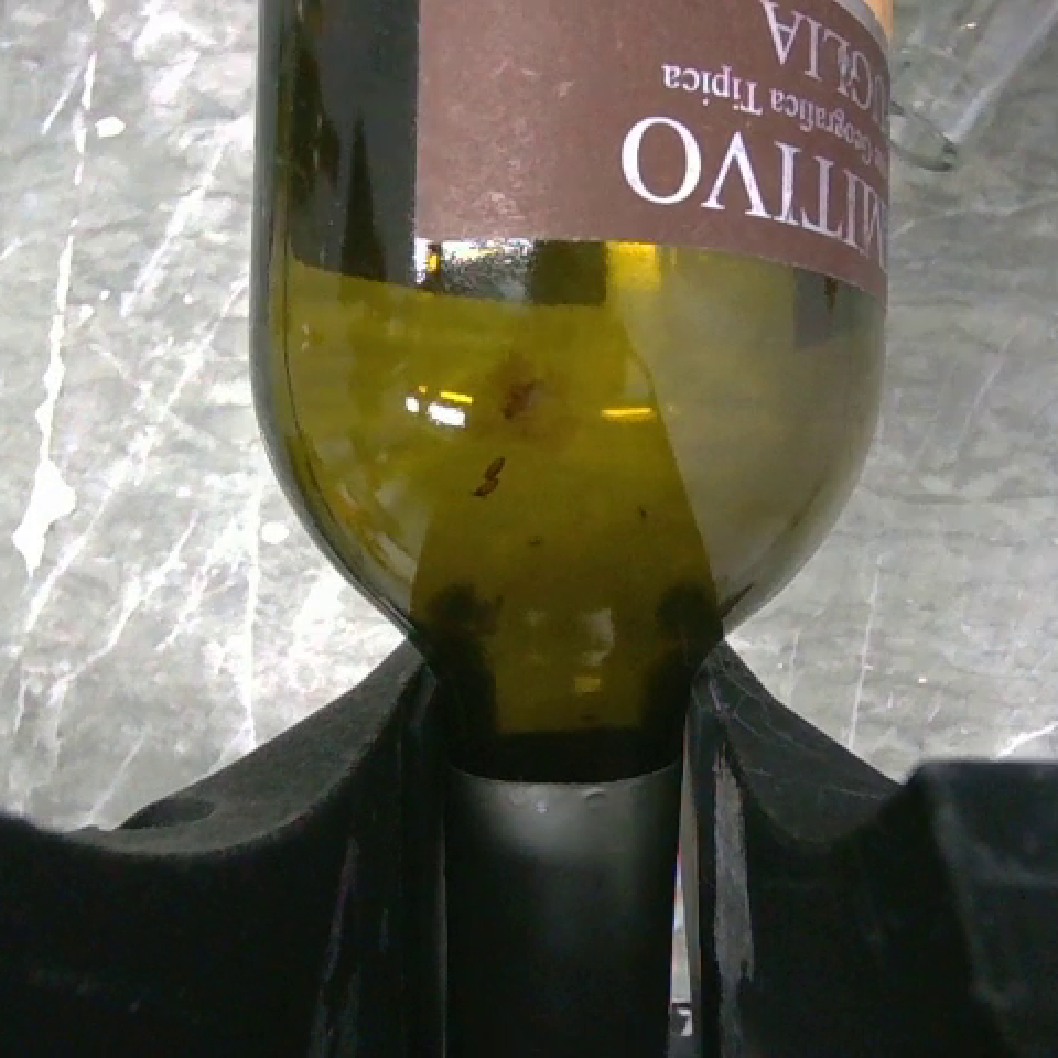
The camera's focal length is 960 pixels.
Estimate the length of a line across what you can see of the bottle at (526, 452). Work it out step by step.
Physical size ≈ 6.5 cm
Opposite edges: (272, 452), (865, 452)
Size in the image = 865 − 272 = 593 px
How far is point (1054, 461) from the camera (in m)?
0.302
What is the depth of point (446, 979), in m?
0.115
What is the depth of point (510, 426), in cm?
8.8
